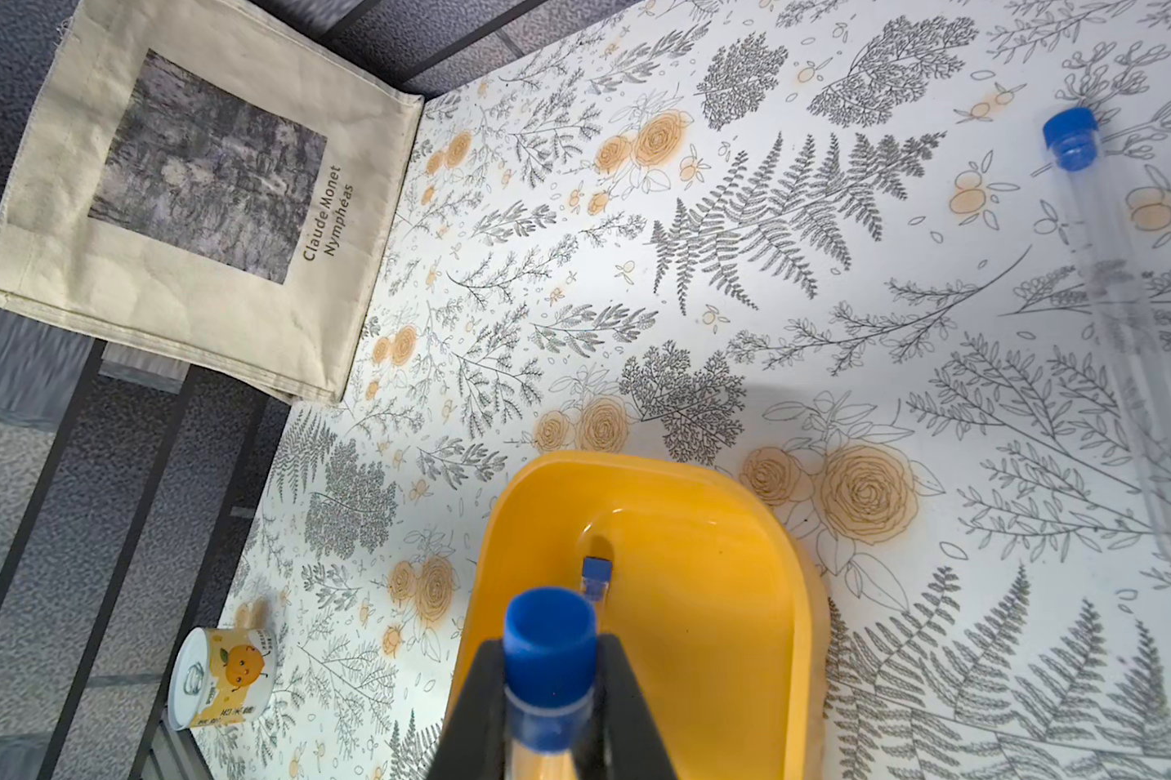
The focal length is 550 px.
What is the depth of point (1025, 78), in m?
0.245
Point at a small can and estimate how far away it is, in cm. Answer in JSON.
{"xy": [220, 687], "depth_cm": 46.6}
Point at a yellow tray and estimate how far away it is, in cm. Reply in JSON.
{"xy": [716, 608], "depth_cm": 26.0}
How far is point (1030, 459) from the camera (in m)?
0.206
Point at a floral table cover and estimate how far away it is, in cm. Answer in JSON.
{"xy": [726, 255], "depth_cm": 32.0}
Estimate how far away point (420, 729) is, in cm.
36.6
